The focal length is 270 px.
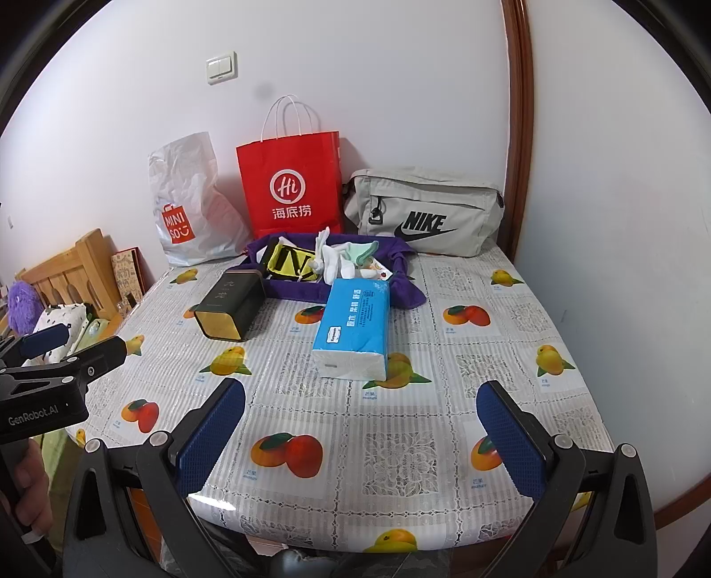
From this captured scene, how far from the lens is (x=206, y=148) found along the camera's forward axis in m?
0.477

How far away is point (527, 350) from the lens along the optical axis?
0.371 metres

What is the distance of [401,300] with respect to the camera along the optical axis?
452mm

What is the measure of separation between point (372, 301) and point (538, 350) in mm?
277

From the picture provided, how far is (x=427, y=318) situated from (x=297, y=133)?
22.32 inches

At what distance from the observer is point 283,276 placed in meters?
0.516

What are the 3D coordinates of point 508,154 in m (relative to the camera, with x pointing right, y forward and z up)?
(0.427, 0.630, 0.429)

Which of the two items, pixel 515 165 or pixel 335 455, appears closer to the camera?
pixel 335 455

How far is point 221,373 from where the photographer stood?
356 millimetres

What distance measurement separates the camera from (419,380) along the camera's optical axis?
0.342m

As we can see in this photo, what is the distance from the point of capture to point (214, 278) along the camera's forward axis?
1.874 feet

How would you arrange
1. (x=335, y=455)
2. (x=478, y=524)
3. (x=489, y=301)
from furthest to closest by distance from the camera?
1. (x=489, y=301)
2. (x=335, y=455)
3. (x=478, y=524)

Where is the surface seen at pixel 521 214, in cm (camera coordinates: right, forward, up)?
(47.2, 68.1, 26.1)

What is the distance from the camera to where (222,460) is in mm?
251

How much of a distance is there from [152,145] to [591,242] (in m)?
1.203

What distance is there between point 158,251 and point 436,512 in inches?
41.64
